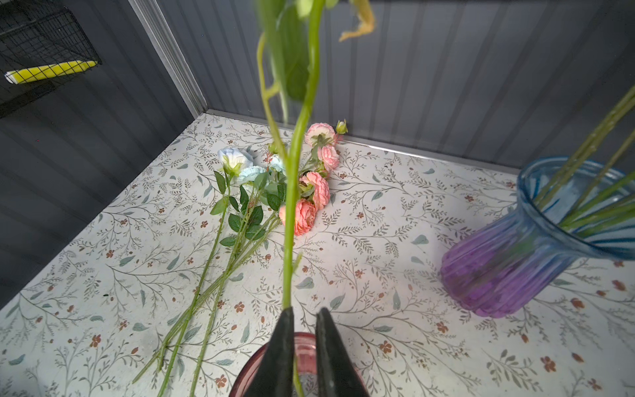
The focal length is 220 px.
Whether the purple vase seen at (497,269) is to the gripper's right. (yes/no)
yes
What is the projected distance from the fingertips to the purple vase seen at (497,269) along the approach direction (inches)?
5.4 in
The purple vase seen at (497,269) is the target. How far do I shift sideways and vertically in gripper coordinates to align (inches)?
right: 9.3 in, then down: 4.4 in
